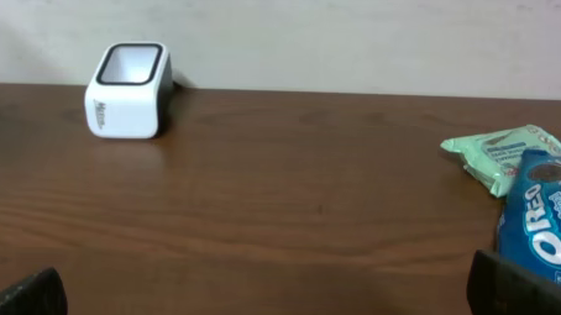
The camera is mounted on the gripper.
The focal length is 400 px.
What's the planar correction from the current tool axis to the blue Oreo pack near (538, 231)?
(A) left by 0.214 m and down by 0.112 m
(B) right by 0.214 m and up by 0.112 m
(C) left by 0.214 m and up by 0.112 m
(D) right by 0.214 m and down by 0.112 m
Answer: (D)
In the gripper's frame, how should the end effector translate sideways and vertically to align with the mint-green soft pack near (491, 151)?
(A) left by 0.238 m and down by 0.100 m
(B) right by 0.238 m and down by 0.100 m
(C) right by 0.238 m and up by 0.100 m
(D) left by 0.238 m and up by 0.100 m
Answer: (B)
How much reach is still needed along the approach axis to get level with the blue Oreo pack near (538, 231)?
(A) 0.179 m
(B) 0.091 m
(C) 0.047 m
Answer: (A)
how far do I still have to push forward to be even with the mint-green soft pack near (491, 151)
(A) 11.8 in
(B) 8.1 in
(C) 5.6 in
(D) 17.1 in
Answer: (A)
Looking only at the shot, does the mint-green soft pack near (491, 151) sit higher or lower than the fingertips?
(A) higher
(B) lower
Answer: (A)
